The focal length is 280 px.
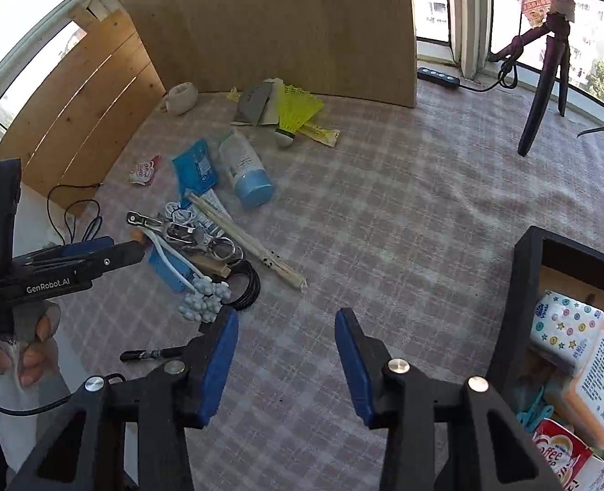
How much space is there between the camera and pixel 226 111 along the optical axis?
0.435 metres

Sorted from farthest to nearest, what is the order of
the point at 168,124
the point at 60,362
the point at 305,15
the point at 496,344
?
the point at 168,124, the point at 60,362, the point at 305,15, the point at 496,344

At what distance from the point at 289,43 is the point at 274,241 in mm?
284

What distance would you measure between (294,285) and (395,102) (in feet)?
0.903

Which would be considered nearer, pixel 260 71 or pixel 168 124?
pixel 260 71

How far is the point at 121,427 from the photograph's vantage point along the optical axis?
0.190 ft

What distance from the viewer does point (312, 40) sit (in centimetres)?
30.5

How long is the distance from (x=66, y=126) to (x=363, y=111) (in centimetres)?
58.1

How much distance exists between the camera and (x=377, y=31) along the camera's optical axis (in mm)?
255

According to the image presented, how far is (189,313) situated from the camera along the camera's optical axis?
243 millimetres

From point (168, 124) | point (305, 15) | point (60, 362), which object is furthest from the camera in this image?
point (168, 124)

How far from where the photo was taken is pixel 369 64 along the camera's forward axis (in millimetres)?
300

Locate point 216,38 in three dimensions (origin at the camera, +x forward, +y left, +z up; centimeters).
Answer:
(36.0, 13.7, 34.7)

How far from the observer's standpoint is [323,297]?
10.50 inches

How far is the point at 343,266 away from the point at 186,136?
0.366 metres

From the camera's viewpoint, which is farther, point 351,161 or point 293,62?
point 293,62

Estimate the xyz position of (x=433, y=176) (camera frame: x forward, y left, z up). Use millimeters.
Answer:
(280, -147, 75)

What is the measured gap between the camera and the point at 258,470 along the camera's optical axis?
21.0cm

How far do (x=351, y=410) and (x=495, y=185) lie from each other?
0.275 meters

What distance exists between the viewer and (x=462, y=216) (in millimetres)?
254

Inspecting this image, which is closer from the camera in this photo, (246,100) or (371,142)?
(371,142)

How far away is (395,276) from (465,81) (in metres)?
0.325

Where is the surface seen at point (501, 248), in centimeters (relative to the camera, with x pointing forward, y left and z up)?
(22.9, -20.1, -0.4)
